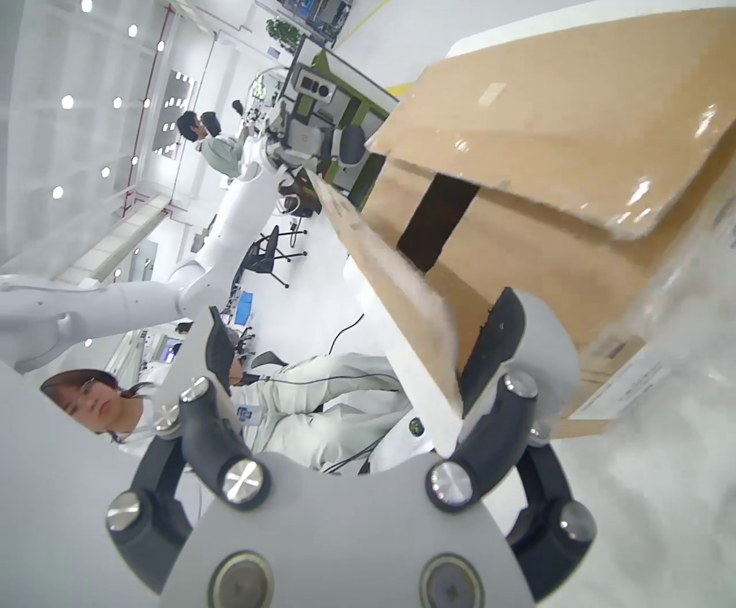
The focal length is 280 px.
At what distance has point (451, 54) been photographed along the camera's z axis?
537 mm

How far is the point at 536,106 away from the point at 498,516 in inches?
14.75

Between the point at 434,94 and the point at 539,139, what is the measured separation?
16.3 centimetres

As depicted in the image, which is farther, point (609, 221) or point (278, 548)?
point (609, 221)

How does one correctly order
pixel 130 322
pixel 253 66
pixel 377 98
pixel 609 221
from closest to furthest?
pixel 609 221
pixel 130 322
pixel 377 98
pixel 253 66

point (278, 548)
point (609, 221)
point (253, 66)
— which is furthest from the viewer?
point (253, 66)

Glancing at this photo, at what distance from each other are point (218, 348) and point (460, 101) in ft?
0.852

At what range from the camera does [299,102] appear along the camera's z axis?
1.307 ft

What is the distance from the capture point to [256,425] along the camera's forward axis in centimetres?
99.2

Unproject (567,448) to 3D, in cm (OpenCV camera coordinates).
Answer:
(19.8, 14.3, 23.9)

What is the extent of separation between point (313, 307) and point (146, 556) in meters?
2.509

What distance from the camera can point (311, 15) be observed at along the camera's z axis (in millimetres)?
4061

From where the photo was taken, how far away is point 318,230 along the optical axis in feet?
10.149

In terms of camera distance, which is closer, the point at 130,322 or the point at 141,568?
the point at 141,568

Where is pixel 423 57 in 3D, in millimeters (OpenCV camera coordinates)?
(530, -1844, 2023)

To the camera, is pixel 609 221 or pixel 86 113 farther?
pixel 86 113

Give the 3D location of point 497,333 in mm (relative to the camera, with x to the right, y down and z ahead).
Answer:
(47, 13, 89)

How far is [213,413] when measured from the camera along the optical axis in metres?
0.073

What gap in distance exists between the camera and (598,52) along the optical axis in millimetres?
126

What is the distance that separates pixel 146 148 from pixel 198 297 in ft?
22.160

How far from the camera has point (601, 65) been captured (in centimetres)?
12.5

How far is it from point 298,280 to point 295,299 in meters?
0.246

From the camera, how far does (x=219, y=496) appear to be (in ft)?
0.177
